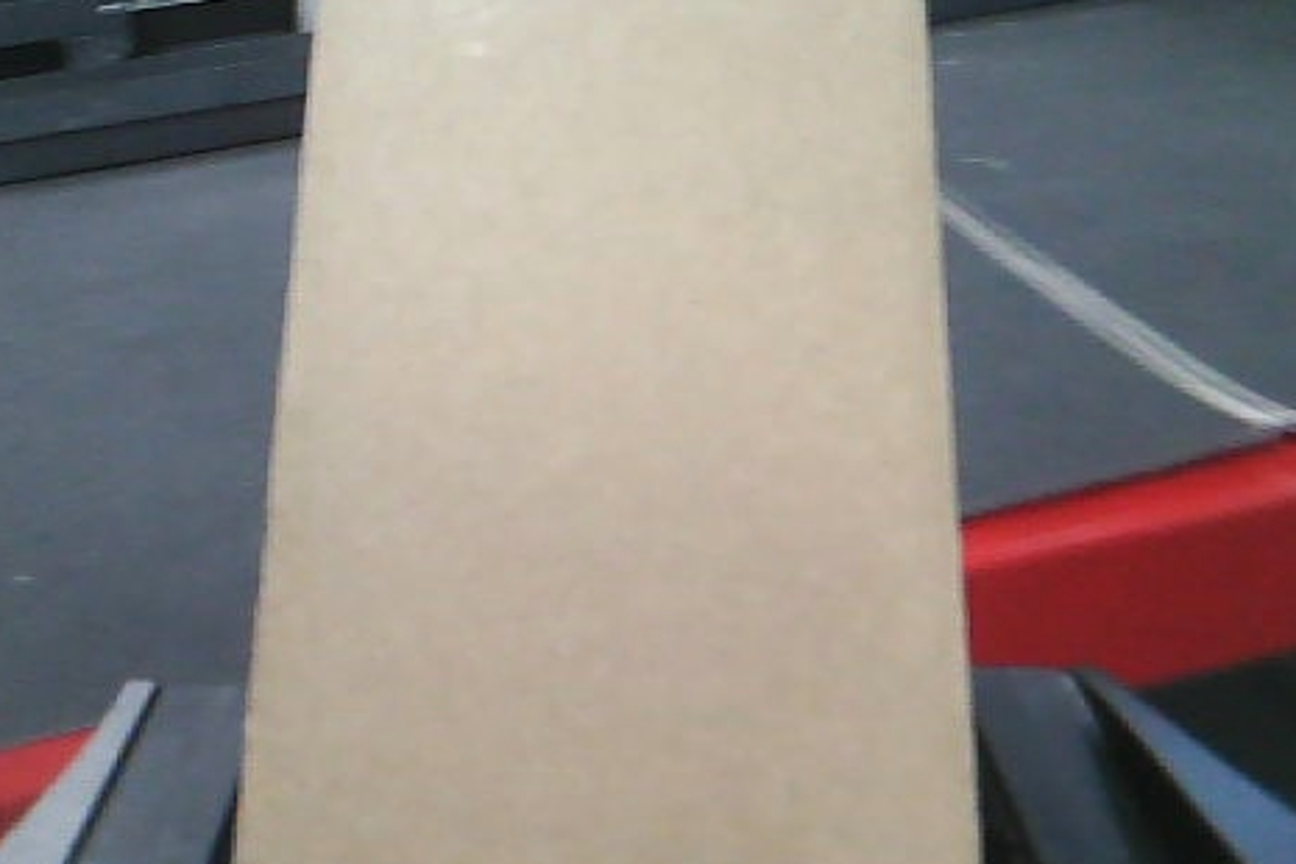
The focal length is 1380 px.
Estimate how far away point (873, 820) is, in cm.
8.3
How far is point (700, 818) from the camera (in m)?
0.083
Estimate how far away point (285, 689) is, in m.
0.087
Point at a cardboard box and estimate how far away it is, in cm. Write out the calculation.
Pixel: (608, 466)
Edge pixels: (274, 437), (954, 437)
Size in pixels = 954 - 274 = 680 px
Real size ~ 4.4 cm
Depth = focal length * real size / size in pixels = 1380 * 4.4 / 680 = 8.9 cm
